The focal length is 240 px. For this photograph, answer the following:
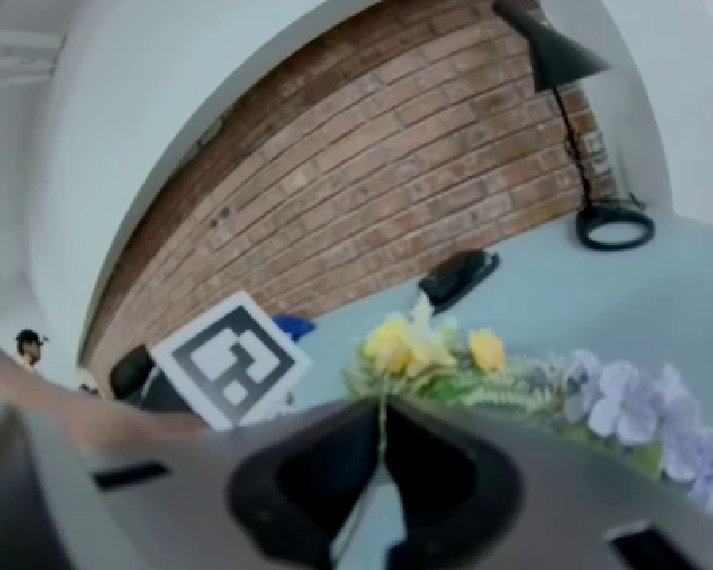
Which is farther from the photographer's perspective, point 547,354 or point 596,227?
point 596,227

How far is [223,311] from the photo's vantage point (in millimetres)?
131

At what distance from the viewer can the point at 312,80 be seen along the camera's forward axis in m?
0.495

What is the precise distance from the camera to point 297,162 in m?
0.595

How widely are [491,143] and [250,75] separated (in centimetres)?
60.9

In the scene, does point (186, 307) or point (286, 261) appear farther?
point (186, 307)

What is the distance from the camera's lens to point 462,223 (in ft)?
1.803

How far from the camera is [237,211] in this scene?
2.303 feet

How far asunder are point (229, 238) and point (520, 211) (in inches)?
34.15

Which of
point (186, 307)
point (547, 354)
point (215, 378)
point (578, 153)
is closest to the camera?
point (215, 378)

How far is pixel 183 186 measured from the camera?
71.8 centimetres

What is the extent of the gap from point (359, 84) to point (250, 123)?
32.6 centimetres

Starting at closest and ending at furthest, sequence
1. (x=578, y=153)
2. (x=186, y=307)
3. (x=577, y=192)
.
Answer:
(x=578, y=153) → (x=577, y=192) → (x=186, y=307)

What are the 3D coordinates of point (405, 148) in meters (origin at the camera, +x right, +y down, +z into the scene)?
(0.114, -0.329, 0.516)

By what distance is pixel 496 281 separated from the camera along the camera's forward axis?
0.400 metres

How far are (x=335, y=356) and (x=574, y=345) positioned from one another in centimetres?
40.7

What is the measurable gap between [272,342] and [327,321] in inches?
21.80

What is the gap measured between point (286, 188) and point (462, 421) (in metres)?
0.684

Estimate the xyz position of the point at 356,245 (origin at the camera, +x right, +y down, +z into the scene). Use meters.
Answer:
(-0.001, -0.109, 0.647)

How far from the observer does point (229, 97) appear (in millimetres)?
490

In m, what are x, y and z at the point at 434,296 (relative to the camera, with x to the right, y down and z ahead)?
(0.138, 0.020, 0.408)

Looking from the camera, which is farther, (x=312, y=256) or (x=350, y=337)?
(x=312, y=256)

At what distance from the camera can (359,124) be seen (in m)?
0.518
